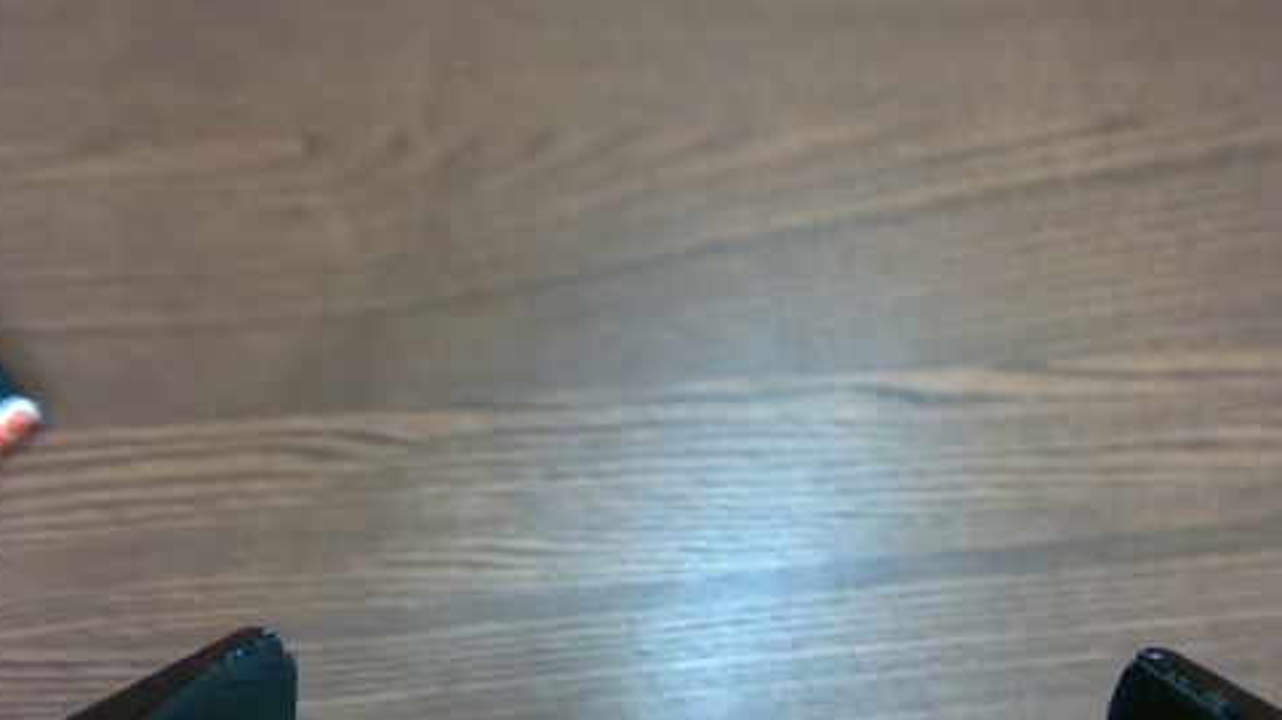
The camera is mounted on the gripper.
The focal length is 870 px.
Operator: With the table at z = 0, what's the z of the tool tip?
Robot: roughly 206 mm
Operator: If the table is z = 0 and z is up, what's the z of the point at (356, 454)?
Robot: roughly 0 mm
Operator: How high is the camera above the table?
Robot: roughly 306 mm
